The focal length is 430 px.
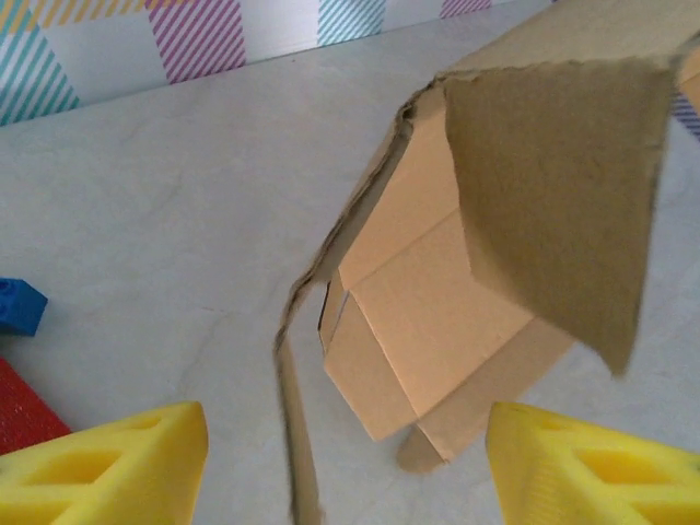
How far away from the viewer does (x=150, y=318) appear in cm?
34.1

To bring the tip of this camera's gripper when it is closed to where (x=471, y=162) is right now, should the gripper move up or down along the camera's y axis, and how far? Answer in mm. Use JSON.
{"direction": "up", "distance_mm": 53}

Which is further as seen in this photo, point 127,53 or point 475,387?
point 127,53

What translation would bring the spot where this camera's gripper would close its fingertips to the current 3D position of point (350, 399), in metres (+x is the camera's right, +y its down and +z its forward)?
(0.004, 0.052, 0.184)

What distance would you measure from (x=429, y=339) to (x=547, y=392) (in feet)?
0.462

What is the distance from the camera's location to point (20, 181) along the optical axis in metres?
0.381

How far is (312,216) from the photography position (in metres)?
0.402

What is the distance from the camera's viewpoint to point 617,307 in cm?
5.6

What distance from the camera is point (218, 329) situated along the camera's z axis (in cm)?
34.4

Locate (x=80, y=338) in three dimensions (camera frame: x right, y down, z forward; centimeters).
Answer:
(-20.3, 5.7, 32.8)

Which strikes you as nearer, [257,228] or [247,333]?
[247,333]

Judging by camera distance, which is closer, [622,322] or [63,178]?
[622,322]

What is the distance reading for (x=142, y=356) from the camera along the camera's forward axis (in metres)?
0.328

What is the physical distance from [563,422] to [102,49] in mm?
473

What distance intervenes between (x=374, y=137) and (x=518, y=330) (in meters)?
0.243

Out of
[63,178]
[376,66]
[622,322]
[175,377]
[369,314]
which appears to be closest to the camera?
[622,322]

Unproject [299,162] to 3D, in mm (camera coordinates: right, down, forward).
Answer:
(-44, -101, 427)

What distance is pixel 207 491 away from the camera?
293 mm

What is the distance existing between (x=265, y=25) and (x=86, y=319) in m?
0.341

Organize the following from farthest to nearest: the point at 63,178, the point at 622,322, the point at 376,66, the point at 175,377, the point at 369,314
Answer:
the point at 376,66, the point at 63,178, the point at 175,377, the point at 369,314, the point at 622,322

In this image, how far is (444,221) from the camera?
10.08 inches

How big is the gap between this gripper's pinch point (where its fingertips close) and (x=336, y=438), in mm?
245

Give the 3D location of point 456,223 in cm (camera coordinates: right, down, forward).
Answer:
(6.9, -2.5, 26.2)

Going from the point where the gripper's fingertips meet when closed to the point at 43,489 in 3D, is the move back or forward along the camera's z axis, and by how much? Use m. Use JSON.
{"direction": "back", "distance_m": 0.034}

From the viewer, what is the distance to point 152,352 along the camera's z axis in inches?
12.98

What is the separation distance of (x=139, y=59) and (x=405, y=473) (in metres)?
0.446

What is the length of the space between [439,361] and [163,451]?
0.250 m
